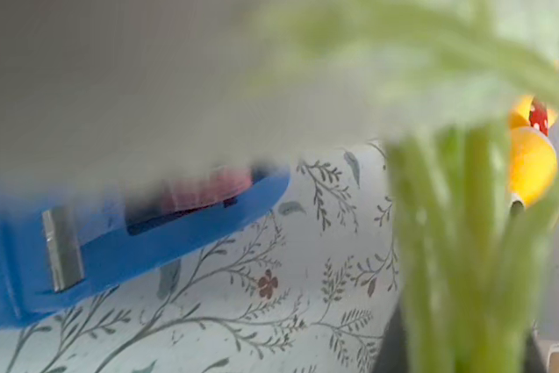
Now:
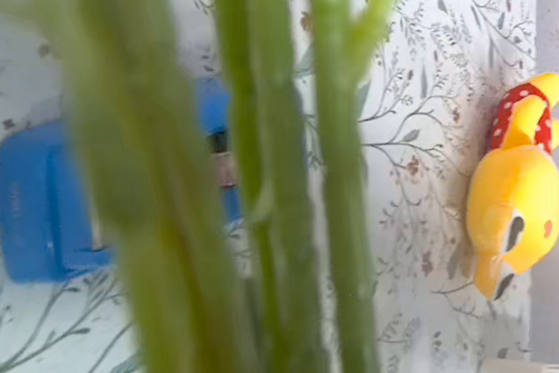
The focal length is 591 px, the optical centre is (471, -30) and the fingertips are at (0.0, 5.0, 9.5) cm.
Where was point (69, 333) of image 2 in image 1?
out of view
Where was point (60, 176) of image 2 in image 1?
[15, 217]
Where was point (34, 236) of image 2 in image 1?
out of view
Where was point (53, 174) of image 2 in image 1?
[8, 214]
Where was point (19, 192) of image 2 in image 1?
out of view
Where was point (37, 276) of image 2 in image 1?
out of view
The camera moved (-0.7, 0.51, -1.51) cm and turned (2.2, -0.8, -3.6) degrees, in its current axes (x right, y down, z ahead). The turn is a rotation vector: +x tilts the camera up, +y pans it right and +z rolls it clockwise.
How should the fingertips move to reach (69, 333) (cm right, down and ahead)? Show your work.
Same point in image 1: out of view, so can't triangulate
Depth by eye ≈ 22.3 cm
Right of the camera ≈ -15.1 cm
Down from the camera ≈ 12.9 cm
Offset = (right, down, depth) − fingertips = (-15.1, 12.9, 22.3) − (0.0, 5.0, 9.5) = (-15.1, 7.9, 12.8) cm
Between the fingers? no
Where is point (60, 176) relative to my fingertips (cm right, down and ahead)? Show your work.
Same point in image 1: (15, 217)
Lens distortion: small
With the camera's turn undone = (15, 217) rotated by (-2.2, 0.8, 3.6) degrees = (6, 212)
Disparity in x = 6 − 60 = -54 px
Pixels from centre = 6 − 471 = -465 px
Depth = (focal length × move right − pixels from centre × move ahead) / disparity = (591 × (-0.7) − (-465) × (-1.51)) / (-54) = (-413.7 − 702.15) / (-54) = -1115.85 / (-54) = 20.7 cm
Right of the camera ≈ -14.4 cm
Down from the camera ≈ 6.8 cm
Offset = (right, down, depth) − fingertips = (-14.4, 6.8, 20.7) − (0.0, 5.0, 9.5) = (-14.4, 1.8, 11.2) cm
Between the fingers? no
